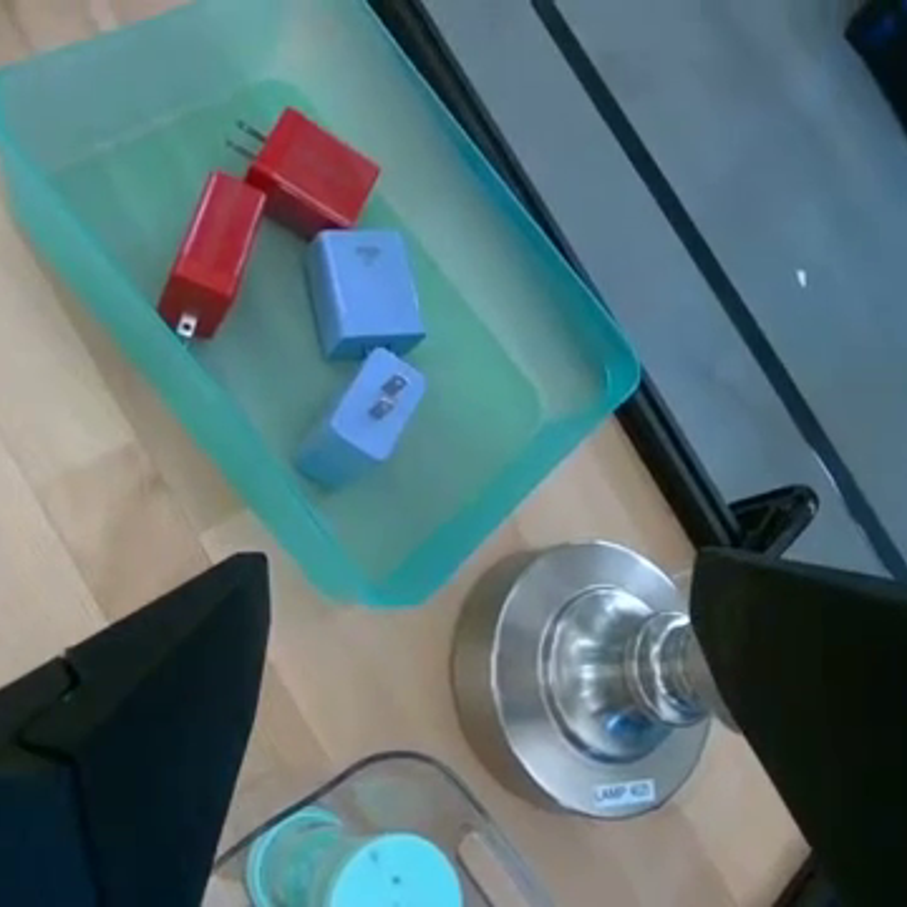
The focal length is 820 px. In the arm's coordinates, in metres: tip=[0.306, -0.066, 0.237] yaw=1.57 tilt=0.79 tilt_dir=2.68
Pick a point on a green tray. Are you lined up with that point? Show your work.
Green tray: pixel (119, 127)
Going straight down, the gripper lands at: (183, 681)
Gap right in the image ≈ -0.054 m
Gap up in the image ≈ 0.242 m
Image right, in the arm's axes = (cos(yaw), sin(yaw)) = (cos(1.57), sin(1.57)) = (0.001, 1.000)
Image up, in the arm's axes = (-sin(yaw), cos(yaw)) = (-1.000, 0.001)
Move = gap right × image right + gap up × image up = -0.054 × (0.001, 1.000) + 0.242 × (-1.000, 0.001) = (-0.242, -0.054) m
Goal = tip + move = (0.306, -0.066) + (-0.242, -0.054) = (0.064, -0.120) m
Distance to move = √((-0.242)² + (-0.054)²) = 0.248 m
Lined up (within 0.02 m)? 0.248 ≥ 0.02, so no
